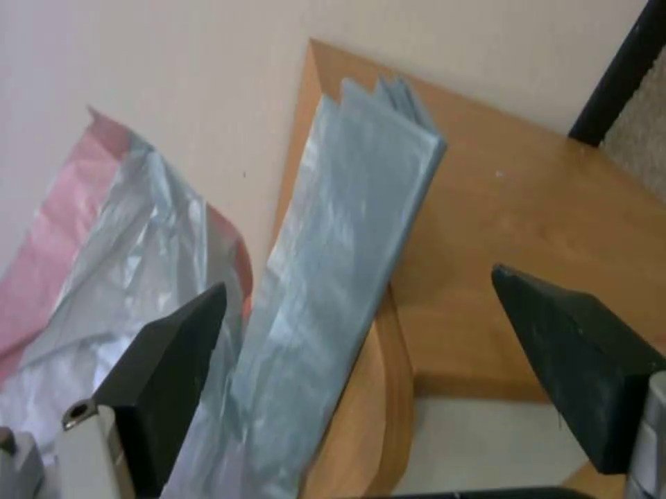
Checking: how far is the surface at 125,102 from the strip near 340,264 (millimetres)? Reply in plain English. It comes to 347 millimetres.
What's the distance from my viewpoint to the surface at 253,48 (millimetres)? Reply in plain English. It's about 365 millimetres away.
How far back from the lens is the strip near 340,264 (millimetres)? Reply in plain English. It's roughly 145 millimetres from the lens.
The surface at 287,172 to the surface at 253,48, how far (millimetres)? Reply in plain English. Approximately 110 millimetres.
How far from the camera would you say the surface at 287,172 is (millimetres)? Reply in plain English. Around 418 millimetres.
